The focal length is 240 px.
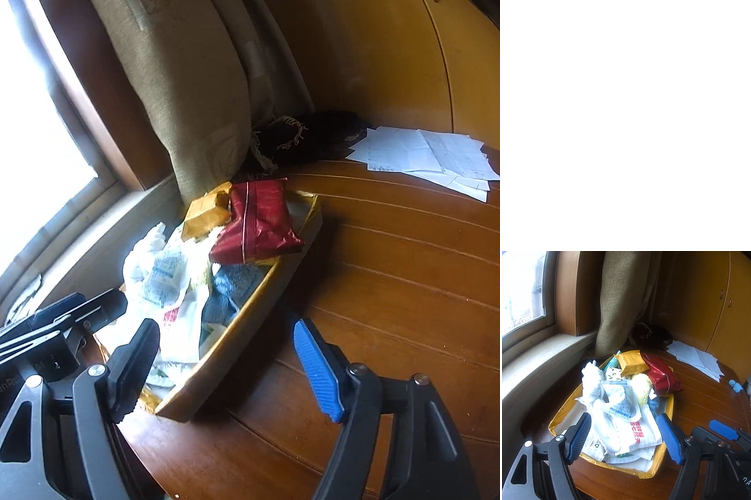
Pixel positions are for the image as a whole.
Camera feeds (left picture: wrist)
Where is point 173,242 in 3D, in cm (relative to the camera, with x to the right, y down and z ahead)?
(-9.1, -0.9, 27.4)

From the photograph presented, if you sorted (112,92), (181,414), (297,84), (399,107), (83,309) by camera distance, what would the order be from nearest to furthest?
(83,309) < (181,414) < (112,92) < (399,107) < (297,84)

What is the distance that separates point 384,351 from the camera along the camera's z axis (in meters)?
0.163

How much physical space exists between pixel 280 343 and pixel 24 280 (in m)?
0.475

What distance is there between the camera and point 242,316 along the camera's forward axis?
19.1 centimetres

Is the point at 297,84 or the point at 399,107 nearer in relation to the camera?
the point at 399,107

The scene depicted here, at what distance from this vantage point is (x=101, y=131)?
0.326 metres

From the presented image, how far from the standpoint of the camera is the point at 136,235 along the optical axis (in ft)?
1.223

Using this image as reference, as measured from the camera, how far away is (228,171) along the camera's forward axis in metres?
0.403

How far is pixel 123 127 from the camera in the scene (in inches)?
12.61

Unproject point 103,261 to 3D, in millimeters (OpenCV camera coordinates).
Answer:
(-238, 18, 334)

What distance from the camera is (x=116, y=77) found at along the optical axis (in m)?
0.270

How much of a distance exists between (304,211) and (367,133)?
39.0cm

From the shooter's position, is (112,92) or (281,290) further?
(112,92)

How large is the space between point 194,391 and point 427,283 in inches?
9.49

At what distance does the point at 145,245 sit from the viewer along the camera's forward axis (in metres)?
0.270

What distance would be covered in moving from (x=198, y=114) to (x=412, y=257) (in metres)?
0.358
